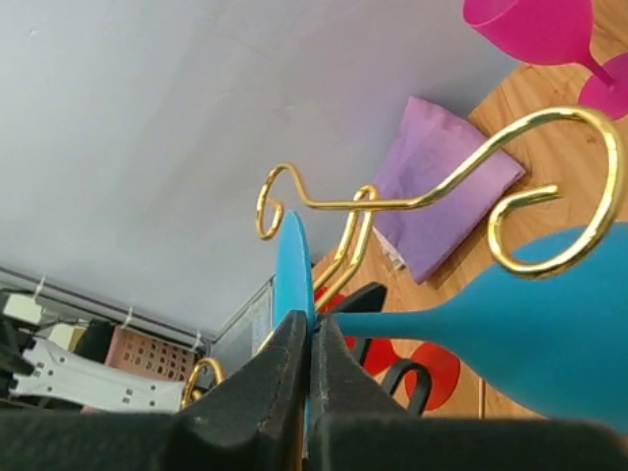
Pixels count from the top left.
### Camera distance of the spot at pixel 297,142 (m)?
Depth: 0.762 metres.

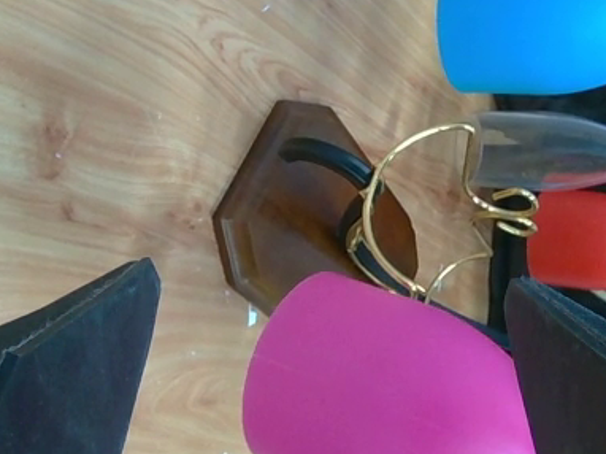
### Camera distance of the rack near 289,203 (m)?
Depth: 0.387 metres.

